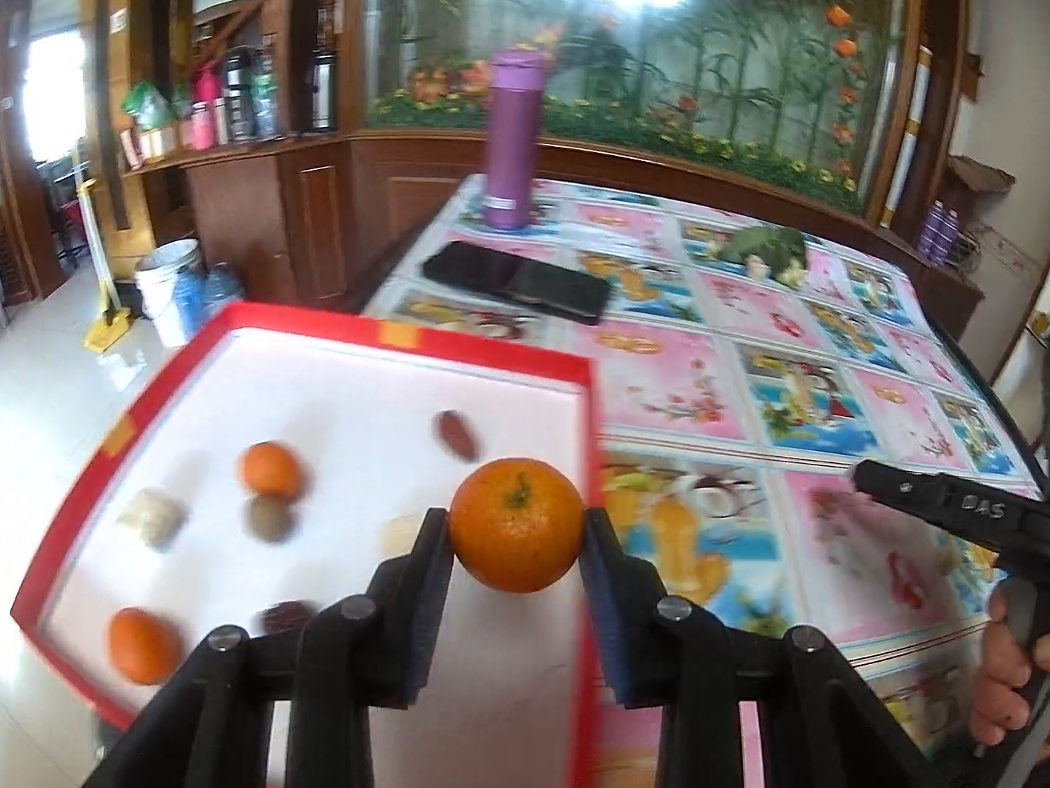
- Which is safer from a crop that removes the top part of the photo, the purple flask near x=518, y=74 or the black phone?
- The black phone
- Would the small orange near x=514, y=513 have a bigger row number than the black phone in an image array where row 0 is the top?
- Yes
